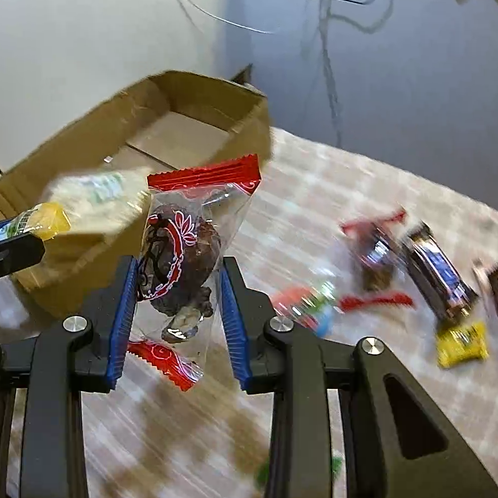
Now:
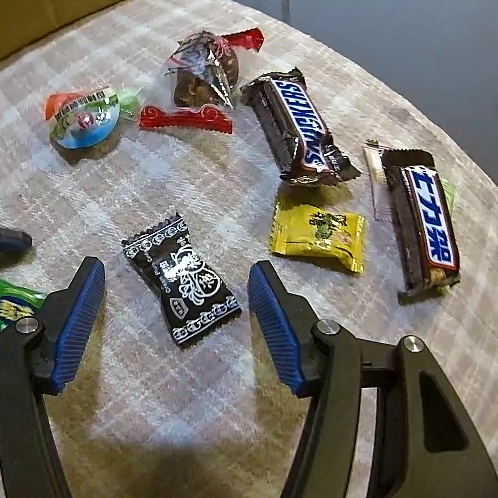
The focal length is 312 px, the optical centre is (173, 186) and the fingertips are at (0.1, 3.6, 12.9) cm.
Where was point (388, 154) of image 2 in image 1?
[491, 272]
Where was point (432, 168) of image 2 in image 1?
out of view
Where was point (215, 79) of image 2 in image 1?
[394, 267]
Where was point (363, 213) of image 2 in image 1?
[482, 318]
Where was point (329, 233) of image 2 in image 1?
[467, 340]
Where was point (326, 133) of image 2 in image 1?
[458, 277]
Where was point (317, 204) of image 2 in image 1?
[457, 324]
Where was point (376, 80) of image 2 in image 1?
[464, 197]
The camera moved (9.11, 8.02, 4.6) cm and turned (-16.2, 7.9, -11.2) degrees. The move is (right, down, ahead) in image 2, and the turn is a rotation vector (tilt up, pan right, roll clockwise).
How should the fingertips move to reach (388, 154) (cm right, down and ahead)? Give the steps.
In image 1: (491, 272)
Lens distortion: too large to triangulate
Estimated depth ≈ 13.2 cm
Right of the camera ≈ 11.1 cm
Down from the camera ≈ -1.6 cm
From the fingertips = (right, down, depth) - fingertips = (11.1, -1.6, 13.2) - (0.1, 3.6, 12.9) = (11.0, -5.2, 0.3) cm
Is that point where the fingertips would close? no
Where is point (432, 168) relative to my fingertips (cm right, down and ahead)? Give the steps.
In image 1: out of view, so can't triangulate
Estimated depth ≈ 12.2 cm
Right of the camera ≈ 13.7 cm
Down from the camera ≈ -0.9 cm
From the fingertips = (right, down, depth) - fingertips = (13.7, -0.9, 12.2) - (0.1, 3.6, 12.9) = (13.6, -4.5, -0.7) cm
Is that point where the fingertips would close? no
